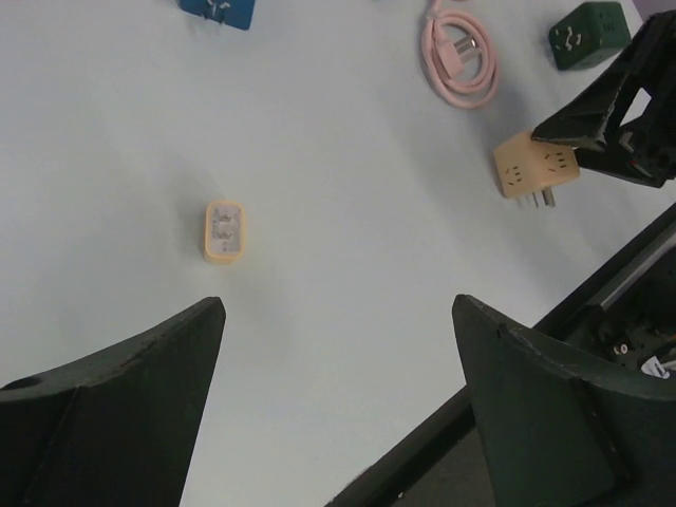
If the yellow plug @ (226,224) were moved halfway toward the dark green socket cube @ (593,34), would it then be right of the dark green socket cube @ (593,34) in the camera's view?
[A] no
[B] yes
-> [A]
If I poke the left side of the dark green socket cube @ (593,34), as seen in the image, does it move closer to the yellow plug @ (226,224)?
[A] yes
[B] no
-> [B]
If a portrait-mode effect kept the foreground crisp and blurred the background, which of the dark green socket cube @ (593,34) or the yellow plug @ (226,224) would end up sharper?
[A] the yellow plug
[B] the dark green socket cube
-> [A]
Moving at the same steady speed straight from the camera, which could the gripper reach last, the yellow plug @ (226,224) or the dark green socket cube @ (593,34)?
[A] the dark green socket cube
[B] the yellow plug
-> [A]
